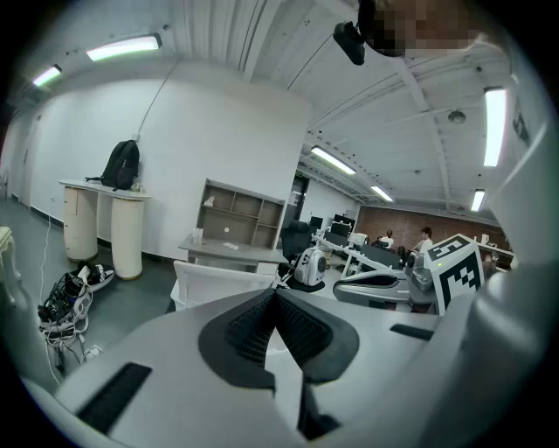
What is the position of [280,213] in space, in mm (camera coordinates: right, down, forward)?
(30, -116, 1547)

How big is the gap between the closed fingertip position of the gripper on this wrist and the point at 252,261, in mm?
1110

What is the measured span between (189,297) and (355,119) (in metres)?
2.896

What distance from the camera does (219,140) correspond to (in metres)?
1.222

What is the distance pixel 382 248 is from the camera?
289.9 centimetres

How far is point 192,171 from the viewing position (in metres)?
1.189

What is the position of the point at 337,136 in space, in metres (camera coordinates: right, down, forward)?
(1.208, -1.787, 2.258)

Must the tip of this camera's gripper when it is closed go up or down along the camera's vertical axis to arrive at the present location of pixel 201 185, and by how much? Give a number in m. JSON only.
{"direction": "up", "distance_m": 0.454}

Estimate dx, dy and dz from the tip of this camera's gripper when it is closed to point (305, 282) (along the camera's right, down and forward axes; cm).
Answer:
(28.9, 59.1, 125.3)

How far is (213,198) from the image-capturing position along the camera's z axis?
4.069 feet

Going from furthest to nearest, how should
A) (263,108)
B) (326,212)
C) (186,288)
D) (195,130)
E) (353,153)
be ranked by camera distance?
(326,212)
(353,153)
(263,108)
(195,130)
(186,288)

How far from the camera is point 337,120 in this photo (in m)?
1.810

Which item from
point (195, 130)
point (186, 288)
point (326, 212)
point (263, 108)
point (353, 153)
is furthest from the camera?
point (326, 212)

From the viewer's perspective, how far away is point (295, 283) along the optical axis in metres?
1.392

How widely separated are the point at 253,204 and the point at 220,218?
1.328 ft

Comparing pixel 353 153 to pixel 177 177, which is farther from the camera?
pixel 353 153

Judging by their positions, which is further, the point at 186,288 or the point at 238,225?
the point at 238,225

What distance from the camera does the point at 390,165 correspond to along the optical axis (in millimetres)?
2449

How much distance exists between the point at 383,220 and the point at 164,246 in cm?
672.7

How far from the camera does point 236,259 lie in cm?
108.5

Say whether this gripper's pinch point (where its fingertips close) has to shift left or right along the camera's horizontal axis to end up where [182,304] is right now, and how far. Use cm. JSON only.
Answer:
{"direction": "left", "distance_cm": 51.7}

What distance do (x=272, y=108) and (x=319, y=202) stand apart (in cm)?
387.5

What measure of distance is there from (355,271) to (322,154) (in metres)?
2.833

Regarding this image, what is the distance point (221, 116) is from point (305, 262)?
1.887 metres

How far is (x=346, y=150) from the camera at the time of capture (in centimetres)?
267.1

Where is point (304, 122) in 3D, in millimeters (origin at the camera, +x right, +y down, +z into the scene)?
(362, -1412, 1543)

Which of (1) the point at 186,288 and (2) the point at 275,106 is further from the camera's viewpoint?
(2) the point at 275,106
